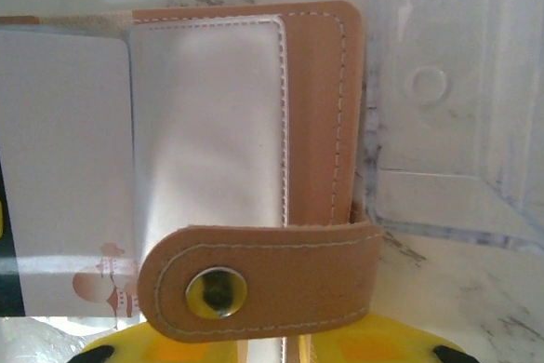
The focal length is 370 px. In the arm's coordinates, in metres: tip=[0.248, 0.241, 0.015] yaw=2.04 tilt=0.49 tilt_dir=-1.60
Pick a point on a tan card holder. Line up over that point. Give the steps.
Tan card holder: at (314, 110)
Where the gripper would land: (284, 298)
Gap right in the picture ~ 0.009 m
Gap up in the picture ~ 0.051 m
Picture right, in the arm's axes = (cos(yaw), sin(yaw)) = (cos(2.04), sin(2.04)) = (-0.452, 0.892)
Picture up, in the arm's axes = (-sin(yaw), cos(yaw)) = (-0.892, -0.452)
Move = gap right * picture right + gap up * picture up = 0.009 * (-0.452, 0.892) + 0.051 * (-0.892, -0.452) = (-0.050, -0.015) m
New position = tip + move = (0.248, 0.241) + (-0.050, -0.015) = (0.198, 0.226) m
Distance to move = sqrt((-0.050)**2 + (-0.015)**2) = 0.052 m
Already lined up (within 0.02 m)? 0.052 >= 0.02, so no
